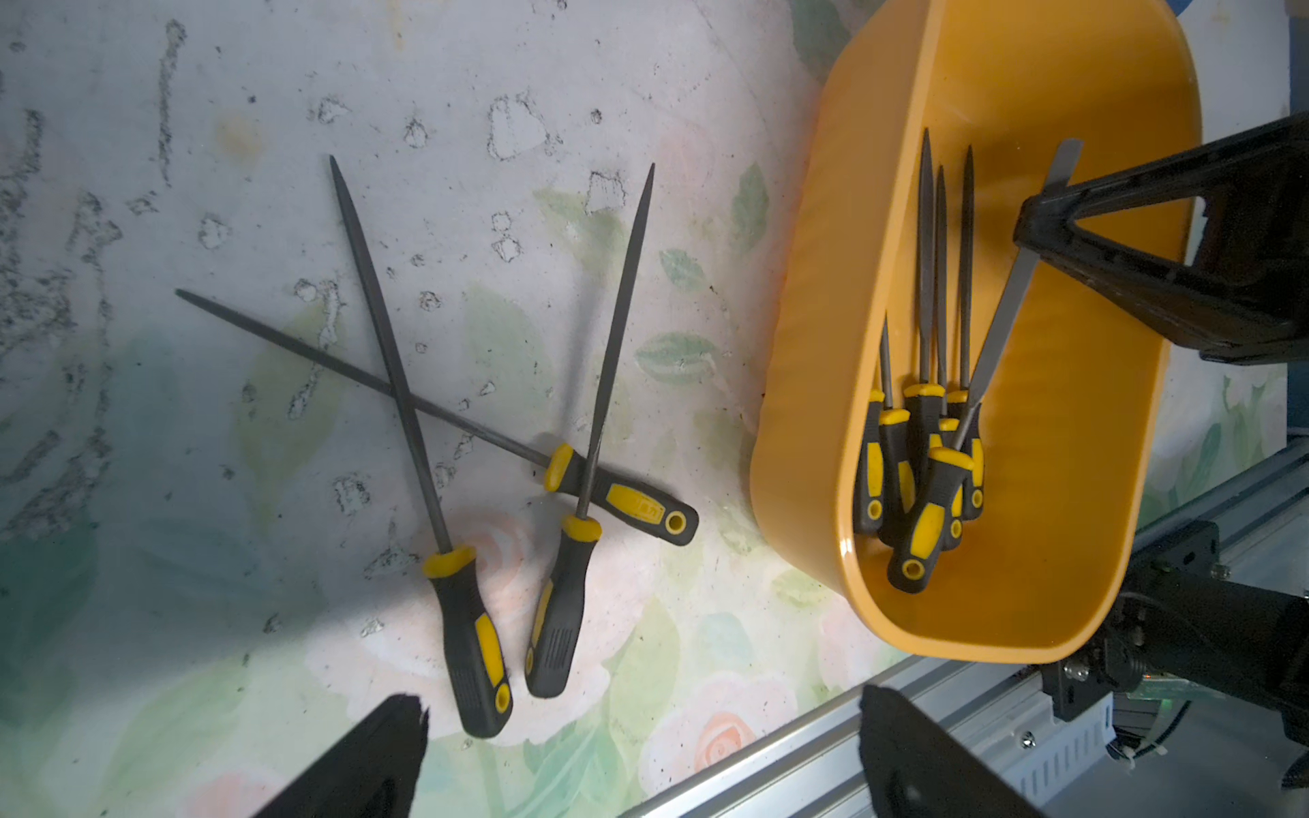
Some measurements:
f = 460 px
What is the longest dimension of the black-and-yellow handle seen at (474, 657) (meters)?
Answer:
0.058 meters
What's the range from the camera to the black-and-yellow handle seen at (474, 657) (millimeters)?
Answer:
144 millimeters
